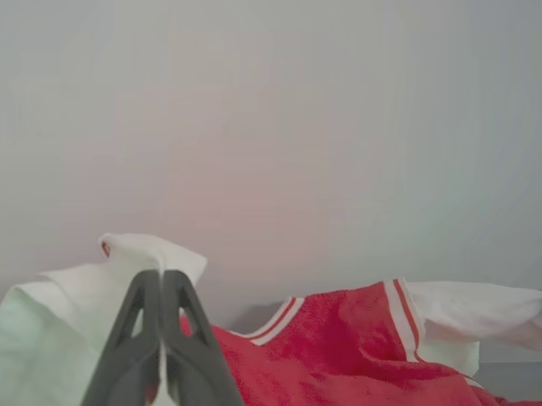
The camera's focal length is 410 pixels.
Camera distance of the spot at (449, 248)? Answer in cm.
36.3 cm
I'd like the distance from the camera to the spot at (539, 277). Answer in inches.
17.9 in
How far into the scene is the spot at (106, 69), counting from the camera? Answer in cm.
18.1 cm
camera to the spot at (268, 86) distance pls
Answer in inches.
8.9 in
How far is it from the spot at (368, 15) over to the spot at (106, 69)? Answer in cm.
14.7 cm
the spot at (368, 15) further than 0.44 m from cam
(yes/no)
No
